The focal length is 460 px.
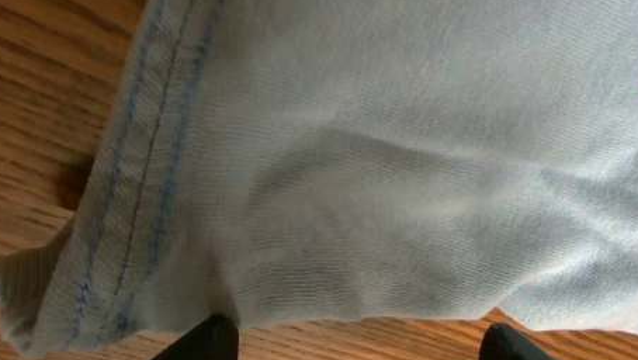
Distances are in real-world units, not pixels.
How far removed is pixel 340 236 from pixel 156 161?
0.044 meters

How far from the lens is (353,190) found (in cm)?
10.4

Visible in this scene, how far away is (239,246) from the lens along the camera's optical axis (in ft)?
0.357

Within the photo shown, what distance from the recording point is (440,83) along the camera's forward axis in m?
0.092

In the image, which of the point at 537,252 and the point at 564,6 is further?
the point at 537,252

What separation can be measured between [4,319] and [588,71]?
14.1cm

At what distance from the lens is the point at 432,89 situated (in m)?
0.092

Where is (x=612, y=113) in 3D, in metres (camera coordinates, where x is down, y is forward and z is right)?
(-0.014, 0.093, 0.063)

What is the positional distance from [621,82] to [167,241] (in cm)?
10.6

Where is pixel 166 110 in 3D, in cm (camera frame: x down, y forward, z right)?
(-1.4, 9.6, -3.1)

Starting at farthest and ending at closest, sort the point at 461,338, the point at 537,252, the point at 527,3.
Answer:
the point at 461,338 > the point at 537,252 > the point at 527,3

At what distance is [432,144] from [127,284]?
0.077 m

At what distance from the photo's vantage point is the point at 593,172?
100mm

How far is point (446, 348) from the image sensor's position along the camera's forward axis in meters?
0.134

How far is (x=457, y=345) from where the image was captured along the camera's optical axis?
0.439ft

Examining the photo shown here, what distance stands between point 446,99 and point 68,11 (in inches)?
2.97

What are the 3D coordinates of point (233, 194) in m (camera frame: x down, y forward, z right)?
(0.003, 0.104, -0.019)

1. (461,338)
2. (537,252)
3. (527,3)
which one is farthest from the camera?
(461,338)

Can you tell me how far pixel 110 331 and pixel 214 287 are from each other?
0.092 feet

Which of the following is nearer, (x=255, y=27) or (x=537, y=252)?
(x=255, y=27)

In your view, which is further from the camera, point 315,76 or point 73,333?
point 73,333

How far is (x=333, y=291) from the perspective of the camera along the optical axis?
11.5 cm

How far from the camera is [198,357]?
0.253 feet
